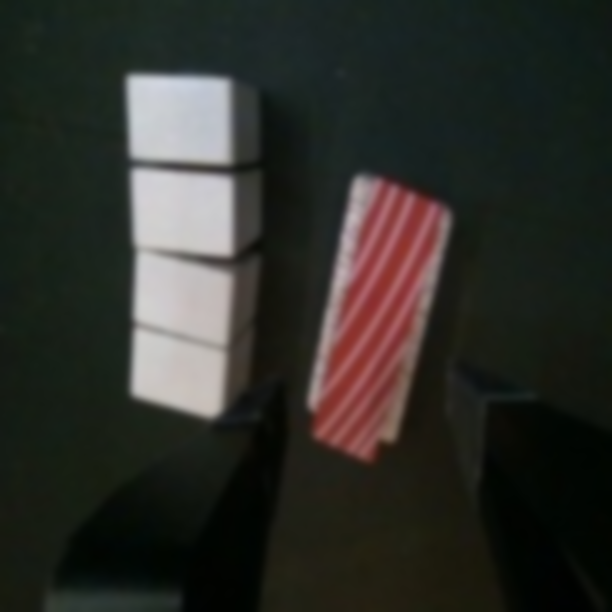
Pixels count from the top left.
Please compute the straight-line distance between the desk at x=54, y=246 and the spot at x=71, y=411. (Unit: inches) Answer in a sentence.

The desk at x=54, y=246 and the spot at x=71, y=411 are 2.4 inches apart.

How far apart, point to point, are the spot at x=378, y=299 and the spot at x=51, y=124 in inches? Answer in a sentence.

The 3D distance between the spot at x=378, y=299 and the spot at x=51, y=124 comes to 6.3 inches.

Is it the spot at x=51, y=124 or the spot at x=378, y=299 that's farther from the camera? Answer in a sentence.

Checking the spot at x=51, y=124 against the spot at x=378, y=299, the farther from the camera turns out to be the spot at x=51, y=124.

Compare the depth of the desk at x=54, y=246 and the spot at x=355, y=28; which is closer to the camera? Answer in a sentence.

Of the spot at x=355, y=28 and the desk at x=54, y=246, the one nearer the lens is the spot at x=355, y=28.

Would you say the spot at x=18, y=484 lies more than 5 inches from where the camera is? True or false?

True.

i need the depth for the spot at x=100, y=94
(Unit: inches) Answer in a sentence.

The spot at x=100, y=94 sits 9.2 inches from the camera.

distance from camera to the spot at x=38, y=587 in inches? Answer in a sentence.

The estimated depth of the spot at x=38, y=587 from the camera is 11.4 inches.

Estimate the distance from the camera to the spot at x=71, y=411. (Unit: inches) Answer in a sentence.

Relative to the camera, the spot at x=71, y=411 sits at a depth of 10.4 inches.

